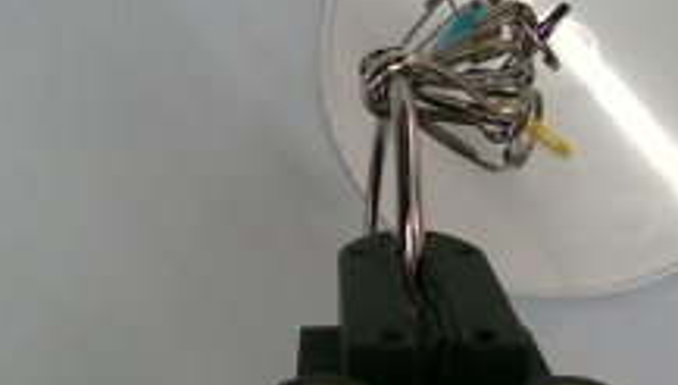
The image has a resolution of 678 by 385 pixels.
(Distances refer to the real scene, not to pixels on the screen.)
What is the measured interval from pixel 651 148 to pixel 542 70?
0.05m

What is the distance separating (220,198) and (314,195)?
0.126 feet

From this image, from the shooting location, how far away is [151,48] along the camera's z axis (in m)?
0.27

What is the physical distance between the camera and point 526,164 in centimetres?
24.0

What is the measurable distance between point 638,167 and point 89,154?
0.695 feet

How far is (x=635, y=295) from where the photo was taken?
24.9cm

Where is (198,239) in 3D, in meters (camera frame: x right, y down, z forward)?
(-0.057, 0.019, 0.277)

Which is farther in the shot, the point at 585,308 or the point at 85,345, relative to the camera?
the point at 85,345

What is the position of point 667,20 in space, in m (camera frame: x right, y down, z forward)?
(0.112, -0.058, 0.235)

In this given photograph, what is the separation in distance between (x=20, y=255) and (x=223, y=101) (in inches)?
4.45

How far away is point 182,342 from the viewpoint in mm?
282

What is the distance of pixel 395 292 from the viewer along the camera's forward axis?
0.09m

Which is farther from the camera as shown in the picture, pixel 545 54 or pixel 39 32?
pixel 39 32

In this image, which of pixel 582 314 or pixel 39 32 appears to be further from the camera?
pixel 39 32

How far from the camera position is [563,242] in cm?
24.0

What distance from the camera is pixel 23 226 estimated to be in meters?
0.29

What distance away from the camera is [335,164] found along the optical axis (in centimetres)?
26.4
